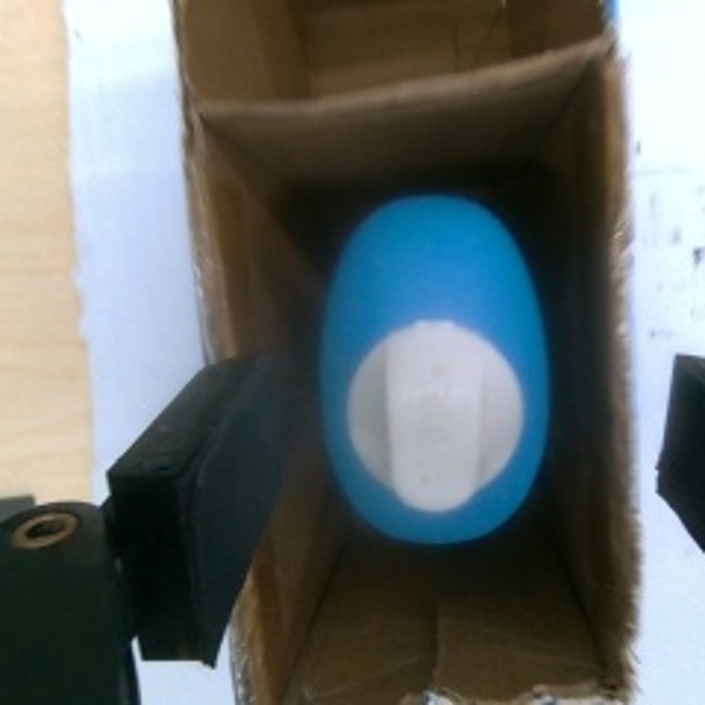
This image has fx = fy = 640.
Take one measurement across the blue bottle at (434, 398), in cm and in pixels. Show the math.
Real span ~ 7.8 cm
Opposite edges: (434, 198), (434, 541)
Span in the image = 541 - 198 = 343 px
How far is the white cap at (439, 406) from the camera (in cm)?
12.0
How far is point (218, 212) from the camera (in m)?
0.153
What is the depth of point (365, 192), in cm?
24.8
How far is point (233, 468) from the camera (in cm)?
8.1
